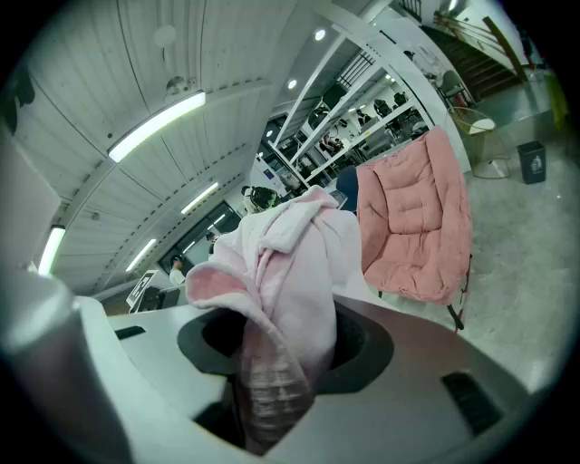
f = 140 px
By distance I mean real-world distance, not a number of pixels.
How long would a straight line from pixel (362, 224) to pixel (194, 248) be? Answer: 4.91 m
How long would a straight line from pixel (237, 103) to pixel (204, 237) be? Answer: 3.95 m
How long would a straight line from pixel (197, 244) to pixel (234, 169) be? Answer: 2.78 m
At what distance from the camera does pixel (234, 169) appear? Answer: 4.03 m
